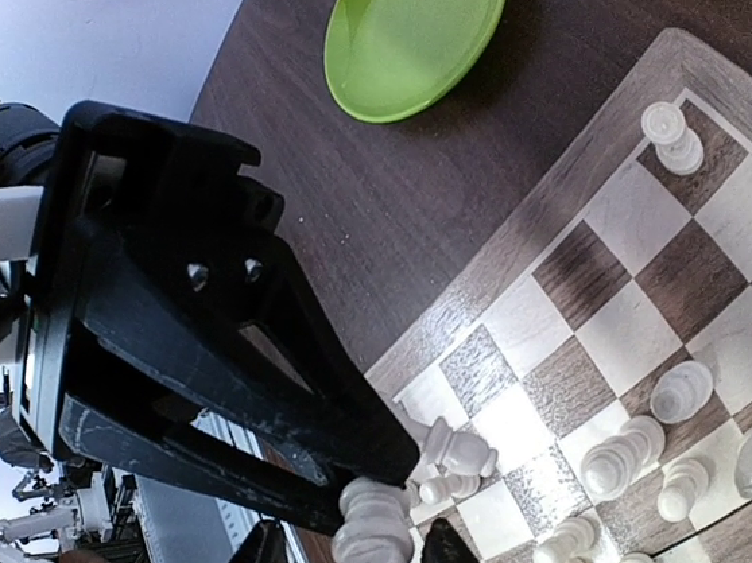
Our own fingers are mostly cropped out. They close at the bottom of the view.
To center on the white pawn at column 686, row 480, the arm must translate right.
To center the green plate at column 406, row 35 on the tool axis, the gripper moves 3.5 cm to the right and 13.3 cm up.
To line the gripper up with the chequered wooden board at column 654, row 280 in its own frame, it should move 10.3 cm to the right and 3.8 cm up.
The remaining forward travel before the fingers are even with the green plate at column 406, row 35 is 23.1 cm.
